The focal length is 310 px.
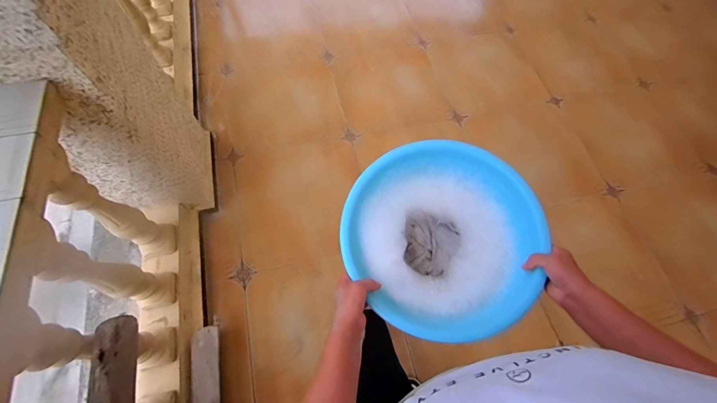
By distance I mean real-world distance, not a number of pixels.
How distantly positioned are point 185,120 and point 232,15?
104.2 centimetres

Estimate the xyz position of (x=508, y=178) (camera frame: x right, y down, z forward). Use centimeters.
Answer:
(27.7, -4.3, 58.2)

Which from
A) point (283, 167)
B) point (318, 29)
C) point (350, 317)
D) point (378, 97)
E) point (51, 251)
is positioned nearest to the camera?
point (350, 317)

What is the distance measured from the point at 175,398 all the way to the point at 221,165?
933 mm

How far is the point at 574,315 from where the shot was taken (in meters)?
0.476

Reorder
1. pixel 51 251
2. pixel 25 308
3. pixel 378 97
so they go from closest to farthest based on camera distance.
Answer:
pixel 25 308, pixel 51 251, pixel 378 97

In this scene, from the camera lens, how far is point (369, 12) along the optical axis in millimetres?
1859

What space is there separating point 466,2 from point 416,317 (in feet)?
6.990

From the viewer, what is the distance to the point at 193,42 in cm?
177.1

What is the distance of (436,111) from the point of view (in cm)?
160.1

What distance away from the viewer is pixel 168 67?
150.6 centimetres

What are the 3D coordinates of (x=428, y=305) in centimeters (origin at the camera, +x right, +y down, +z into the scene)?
(12.3, 18.4, 55.7)

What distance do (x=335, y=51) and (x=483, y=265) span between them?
1590 mm

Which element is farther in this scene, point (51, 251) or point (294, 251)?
point (294, 251)

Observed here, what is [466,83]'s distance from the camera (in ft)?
5.682

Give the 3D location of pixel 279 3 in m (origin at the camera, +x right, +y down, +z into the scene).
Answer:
(-0.494, -1.235, 1.956)

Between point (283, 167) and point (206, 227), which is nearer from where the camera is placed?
point (206, 227)

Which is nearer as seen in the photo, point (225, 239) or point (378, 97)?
point (225, 239)

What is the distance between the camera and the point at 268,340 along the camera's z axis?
1227 mm

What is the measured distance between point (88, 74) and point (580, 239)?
1882 mm

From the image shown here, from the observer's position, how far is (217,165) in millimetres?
1476

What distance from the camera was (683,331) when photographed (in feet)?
4.137

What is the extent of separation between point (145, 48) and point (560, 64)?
1993 mm
